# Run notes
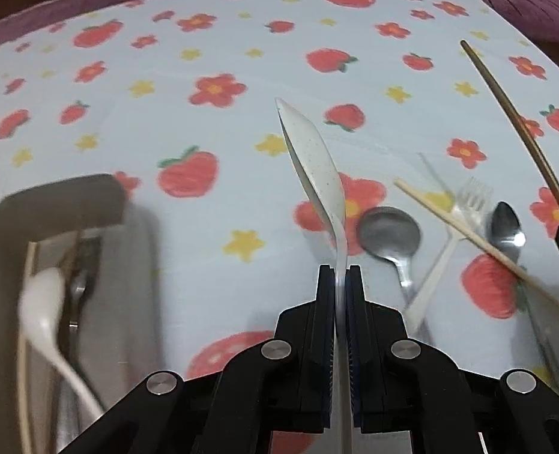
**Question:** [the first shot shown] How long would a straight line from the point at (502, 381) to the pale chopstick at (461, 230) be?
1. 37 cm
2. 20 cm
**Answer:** 2

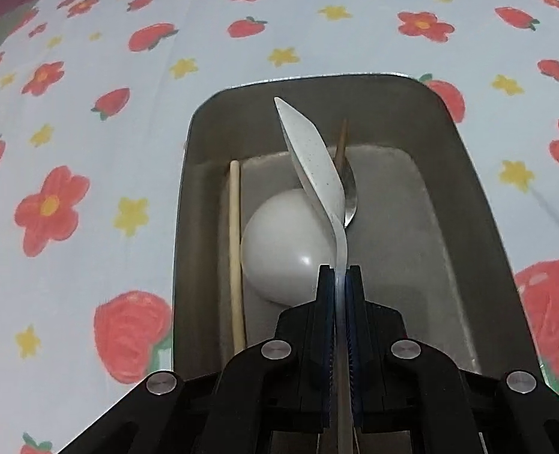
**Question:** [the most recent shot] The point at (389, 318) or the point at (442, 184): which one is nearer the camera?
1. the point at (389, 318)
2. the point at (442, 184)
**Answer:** 1

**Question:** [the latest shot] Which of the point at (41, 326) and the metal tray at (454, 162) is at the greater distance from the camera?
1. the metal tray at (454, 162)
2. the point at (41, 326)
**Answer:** 2

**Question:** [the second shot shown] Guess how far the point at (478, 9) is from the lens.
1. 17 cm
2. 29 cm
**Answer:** 2

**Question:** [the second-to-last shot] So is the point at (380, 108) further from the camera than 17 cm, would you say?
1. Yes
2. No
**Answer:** 1

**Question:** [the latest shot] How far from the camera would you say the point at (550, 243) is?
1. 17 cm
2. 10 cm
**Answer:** 1

